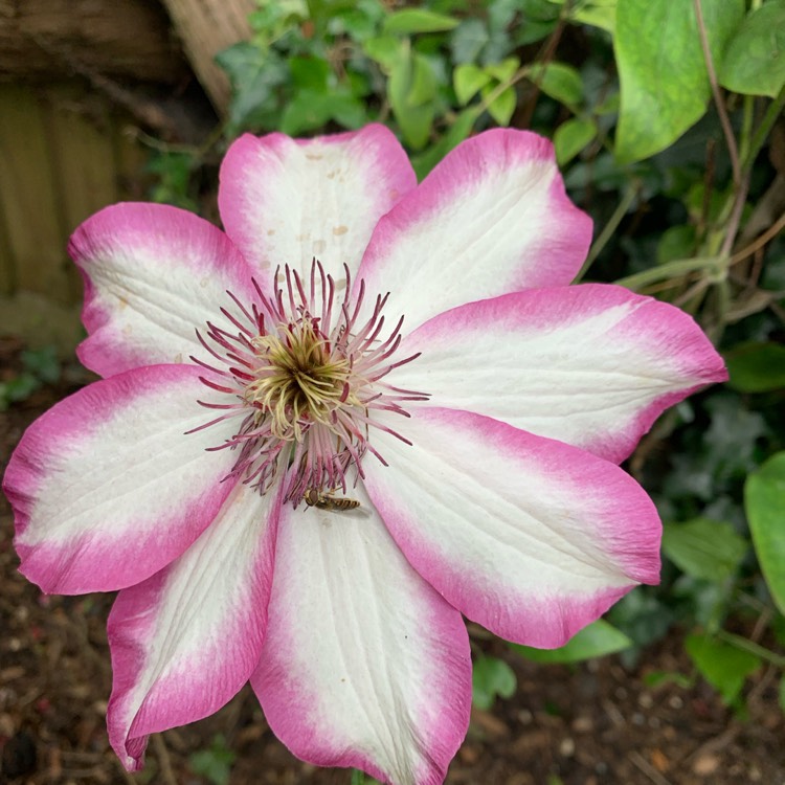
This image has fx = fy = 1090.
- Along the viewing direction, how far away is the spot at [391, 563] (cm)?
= 20.6
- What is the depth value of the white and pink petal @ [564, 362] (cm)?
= 20.3
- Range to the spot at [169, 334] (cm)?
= 21.5
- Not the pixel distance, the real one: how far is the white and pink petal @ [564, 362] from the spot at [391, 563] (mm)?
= 50
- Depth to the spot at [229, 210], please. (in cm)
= 21.4
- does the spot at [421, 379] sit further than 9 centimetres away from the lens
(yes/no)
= yes
